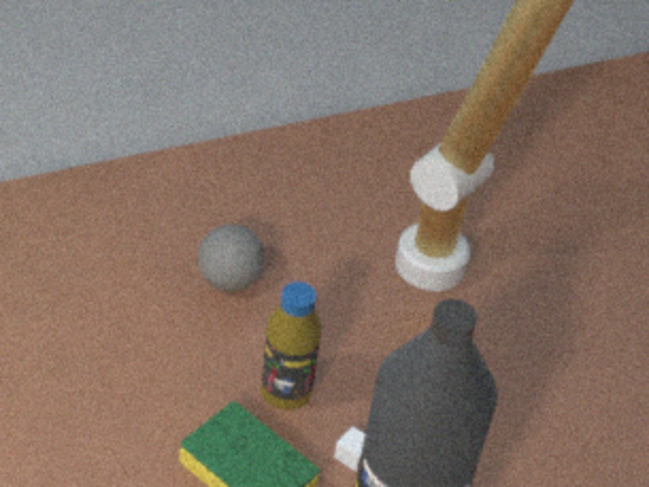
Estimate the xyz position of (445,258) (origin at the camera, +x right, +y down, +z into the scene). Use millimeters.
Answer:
(121, 15, 1346)

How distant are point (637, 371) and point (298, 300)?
370mm

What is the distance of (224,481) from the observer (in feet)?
3.727

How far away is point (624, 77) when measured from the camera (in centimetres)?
164.9

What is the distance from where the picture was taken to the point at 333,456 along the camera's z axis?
1201 millimetres

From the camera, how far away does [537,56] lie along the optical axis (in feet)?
3.754

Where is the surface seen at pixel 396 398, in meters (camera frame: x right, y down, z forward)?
(0.051, 0.110, 0.943)

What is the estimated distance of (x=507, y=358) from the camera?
1.307 meters

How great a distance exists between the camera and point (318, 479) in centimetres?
116.1

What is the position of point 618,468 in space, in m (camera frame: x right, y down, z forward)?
(0.266, 0.205, 1.226)

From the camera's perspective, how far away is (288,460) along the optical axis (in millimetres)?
1157

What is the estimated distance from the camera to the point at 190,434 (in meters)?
1.165

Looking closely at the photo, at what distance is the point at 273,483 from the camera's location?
3.732 feet
